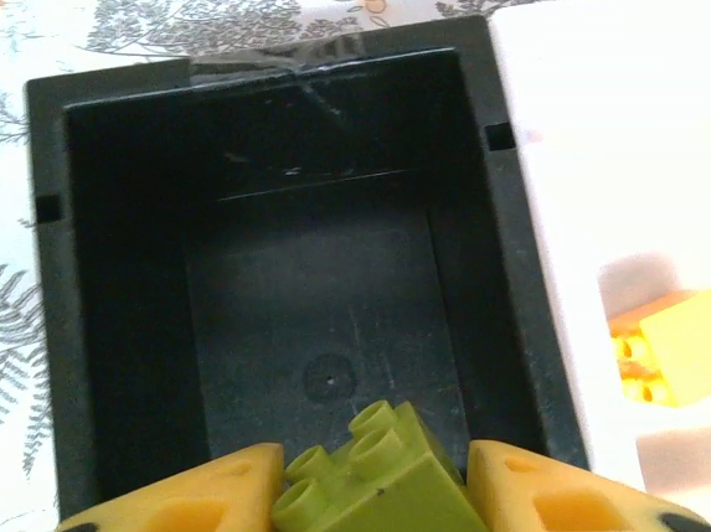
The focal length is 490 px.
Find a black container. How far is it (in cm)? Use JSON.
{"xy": [117, 301], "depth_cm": 12.7}
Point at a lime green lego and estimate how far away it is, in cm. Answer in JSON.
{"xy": [381, 517], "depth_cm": 7.0}
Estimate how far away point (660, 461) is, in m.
0.184
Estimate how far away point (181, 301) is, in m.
0.178
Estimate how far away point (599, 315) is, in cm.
11.5
